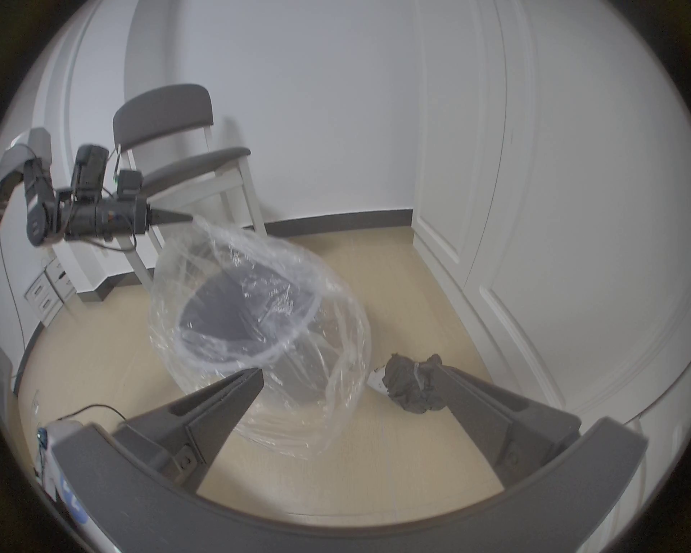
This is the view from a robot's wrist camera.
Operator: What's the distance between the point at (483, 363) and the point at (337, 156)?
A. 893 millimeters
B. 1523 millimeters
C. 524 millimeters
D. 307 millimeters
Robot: A
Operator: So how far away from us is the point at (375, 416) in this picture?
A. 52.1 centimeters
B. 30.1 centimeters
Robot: B
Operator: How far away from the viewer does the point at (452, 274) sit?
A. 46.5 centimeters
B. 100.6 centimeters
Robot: A
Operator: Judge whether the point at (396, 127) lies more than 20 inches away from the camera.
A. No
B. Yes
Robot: B
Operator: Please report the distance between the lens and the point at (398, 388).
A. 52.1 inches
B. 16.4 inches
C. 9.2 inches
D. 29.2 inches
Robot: C
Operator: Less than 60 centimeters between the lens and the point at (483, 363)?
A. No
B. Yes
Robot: B
